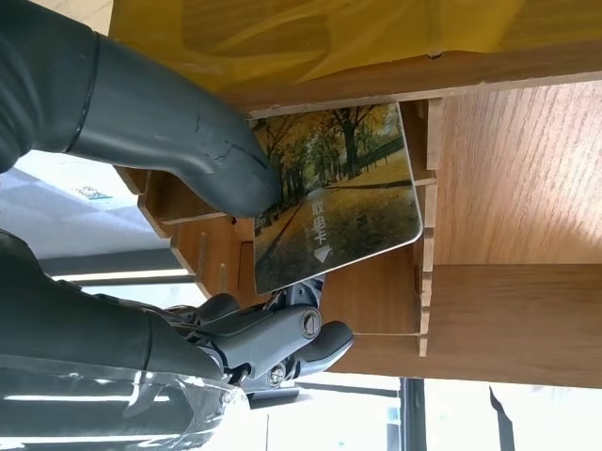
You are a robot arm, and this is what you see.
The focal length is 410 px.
Question: Please give distance of pixel [587, 224] from the box at [530, 178].
Answer: 4.7 cm

Question: If I'm looking through this camera, how far away is the box at [530, 178]?
Answer: 19.1 cm

Question: Is pixel [555, 356] less than 9.8 cm out from the lens? Write 1 for yes and 0 for no.
Answer: 0

Question: Looking at this photo, what's the depth of pixel [499, 266]?
Answer: 24.3 cm

Question: Checking: how far is pixel [340, 303] from my camera right now?
Answer: 22.9 cm

Question: Compute the depth of pixel [451, 213] in camera coordinates.
Answer: 21.5 cm

Question: distance from pixel [366, 364] to pixel [551, 279]?
Answer: 11.5 cm

